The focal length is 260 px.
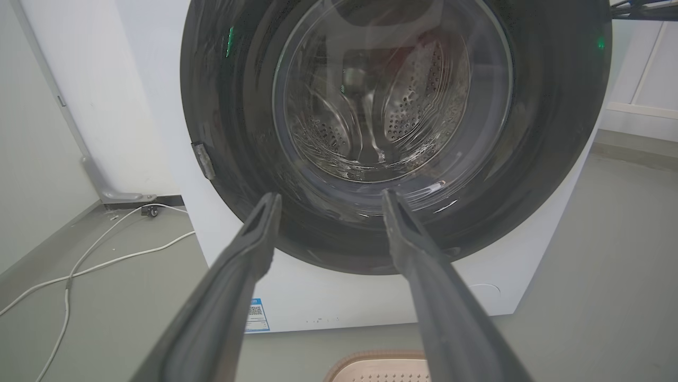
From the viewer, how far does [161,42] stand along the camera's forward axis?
0.931ft

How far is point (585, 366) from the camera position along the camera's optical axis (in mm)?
481

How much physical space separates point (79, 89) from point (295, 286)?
99.8 cm

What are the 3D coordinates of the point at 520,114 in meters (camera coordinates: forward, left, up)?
(0.322, -0.232, 0.087)

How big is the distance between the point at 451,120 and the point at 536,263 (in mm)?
334

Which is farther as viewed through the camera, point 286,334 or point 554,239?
point 554,239

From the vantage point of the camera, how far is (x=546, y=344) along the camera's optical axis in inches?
20.76

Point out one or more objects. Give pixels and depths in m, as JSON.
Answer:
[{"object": "washing machine door", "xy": [551, 133], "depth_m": 0.319}]

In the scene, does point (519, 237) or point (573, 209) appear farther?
point (573, 209)

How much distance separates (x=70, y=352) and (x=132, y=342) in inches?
5.70

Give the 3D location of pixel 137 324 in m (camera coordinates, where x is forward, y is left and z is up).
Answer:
(0.622, 0.489, -0.348)

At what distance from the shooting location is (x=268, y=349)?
21.76 inches

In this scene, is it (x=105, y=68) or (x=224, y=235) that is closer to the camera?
(x=224, y=235)

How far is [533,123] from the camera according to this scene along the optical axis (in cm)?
32.0

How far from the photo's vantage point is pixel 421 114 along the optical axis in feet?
1.286

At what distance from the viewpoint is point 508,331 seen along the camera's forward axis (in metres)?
0.555

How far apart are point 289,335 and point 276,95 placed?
0.513 metres

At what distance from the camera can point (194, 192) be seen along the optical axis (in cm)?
37.6
